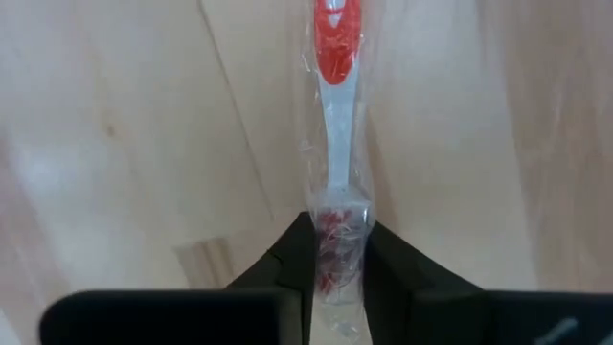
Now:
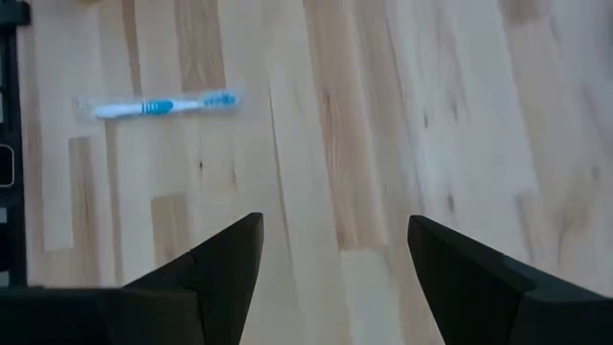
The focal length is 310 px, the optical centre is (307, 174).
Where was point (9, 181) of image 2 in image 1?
out of view
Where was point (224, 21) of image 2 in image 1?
out of view
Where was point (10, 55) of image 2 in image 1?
out of view
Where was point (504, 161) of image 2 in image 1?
out of view
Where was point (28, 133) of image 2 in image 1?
out of view
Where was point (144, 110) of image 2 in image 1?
out of view
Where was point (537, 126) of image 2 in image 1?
out of view
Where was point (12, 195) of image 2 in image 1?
out of view
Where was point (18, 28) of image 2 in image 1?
out of view
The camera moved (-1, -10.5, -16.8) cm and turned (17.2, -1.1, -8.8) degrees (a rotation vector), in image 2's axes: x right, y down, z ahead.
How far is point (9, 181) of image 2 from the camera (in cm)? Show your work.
Match in image 1: out of view, so can't triangulate
Depth by eye: about 31.1 cm
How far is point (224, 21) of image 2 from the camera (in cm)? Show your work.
Match in image 1: out of view, so can't triangulate
Depth by eye: about 31.2 cm
